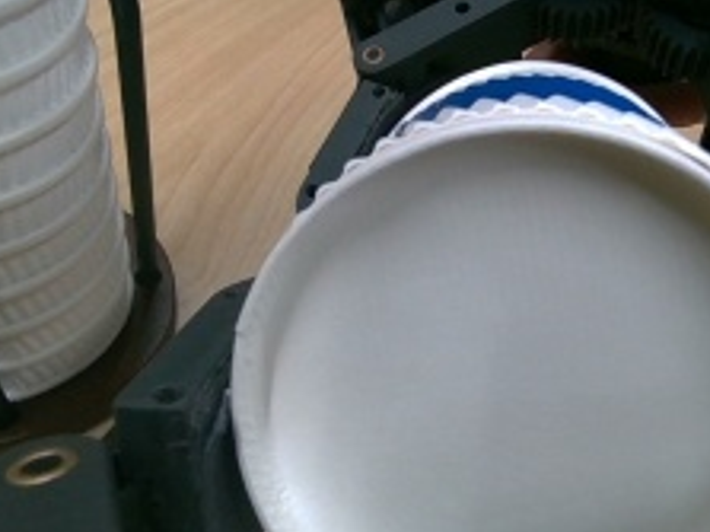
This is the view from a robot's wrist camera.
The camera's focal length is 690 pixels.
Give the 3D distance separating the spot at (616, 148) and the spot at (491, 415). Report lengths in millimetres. I get 31 mm.
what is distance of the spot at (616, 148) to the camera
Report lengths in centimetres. 6.3 cm from the camera.
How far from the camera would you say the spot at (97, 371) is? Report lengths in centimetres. Maybe 22.9 cm.
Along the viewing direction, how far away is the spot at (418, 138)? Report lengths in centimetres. Depth: 6.6 cm.
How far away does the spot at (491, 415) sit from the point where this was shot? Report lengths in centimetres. 7.2 cm or so.
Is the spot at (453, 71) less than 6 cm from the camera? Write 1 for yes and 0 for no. 0
